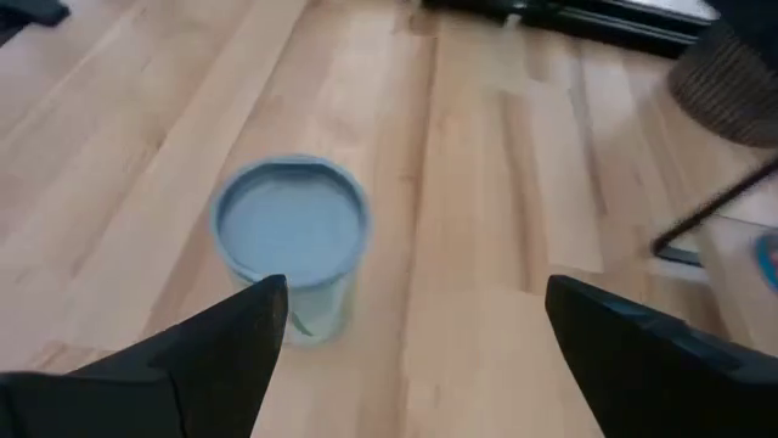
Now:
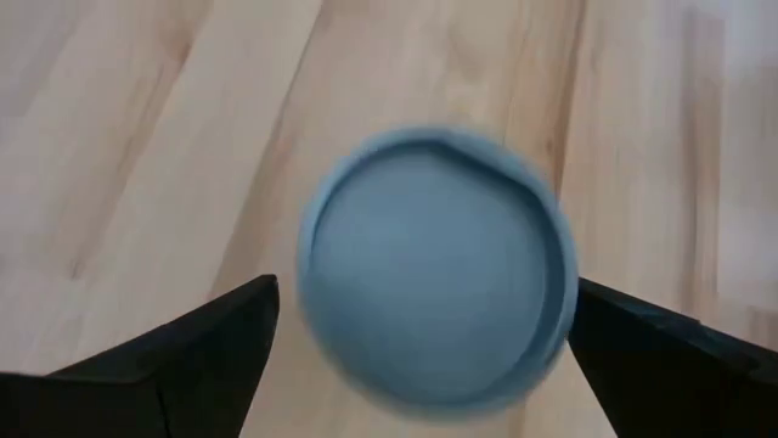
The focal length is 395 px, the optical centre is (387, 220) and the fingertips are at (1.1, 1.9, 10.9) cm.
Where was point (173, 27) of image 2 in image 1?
[151, 128]
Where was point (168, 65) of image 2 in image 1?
[148, 149]
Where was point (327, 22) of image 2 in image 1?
[255, 118]
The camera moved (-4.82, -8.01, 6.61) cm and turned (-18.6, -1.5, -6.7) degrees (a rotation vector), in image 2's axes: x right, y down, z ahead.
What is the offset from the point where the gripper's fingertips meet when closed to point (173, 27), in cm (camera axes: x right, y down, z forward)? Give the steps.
Match in image 1: (151, 128)
Lens distortion: small
Without the rotation = (151, 128) rotated by (18.6, 1.5, 6.7) degrees = (151, -53)
Parallax in y = -53 - 27 = -80 px
Pixels from centre = -53 - 220 = -273 px
Depth = (focal length * move down - pixels from centre * move ahead) / parallax = (395 * (-8.01) - (-273) * 6.61) / (-80) = (-3163.95 - (-1804.53)) / (-80) = -1359.42 / (-80) = 17.0 cm
Right of the camera = (x - centre x) * depth / focal length = (173 - 387) * 17.0 / 395 = -9.2 cm
Down from the camera = (y - centre y) * depth / focal length = (27 - 220) * 17.0 / 395 = -8.3 cm
Offset = (right, down, depth) - fingertips = (-9.2, -8.3, 17.0) - (1.1, 1.9, 10.9) = (-10.3, -10.2, 6.1) cm
Is that point where the fingertips would close? no
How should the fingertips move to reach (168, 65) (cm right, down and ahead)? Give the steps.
Match in image 1: (148, 149)
Lens distortion: small
Without the rotation = (148, 149) rotated by (18.6, 1.5, 6.7) degrees = (150, -26)
Parallax in y = -26 - 65 = -91 px
Pixels from centre = -26 - 220 = -246 px
Depth = (focal length * move down - pixels from centre * move ahead) / parallax = (395 * (-8.01) - (-246) * 6.61) / (-91) = (-3163.95 - (-1626.06)) / (-91) = -1537.89 / (-91) = 16.9 cm
Right of the camera = (x - centre x) * depth / focal length = (168 - 387) * 16.9 / 395 = -9.4 cm
Down from the camera = (y - centre y) * depth / focal length = (65 - 220) * 16.9 / 395 = -6.6 cm
Offset = (right, down, depth) - fingertips = (-9.4, -6.6, 16.9) - (1.1, 1.9, 10.9) = (-10.5, -8.5, 6.0) cm
Is that point where the fingertips would close? no
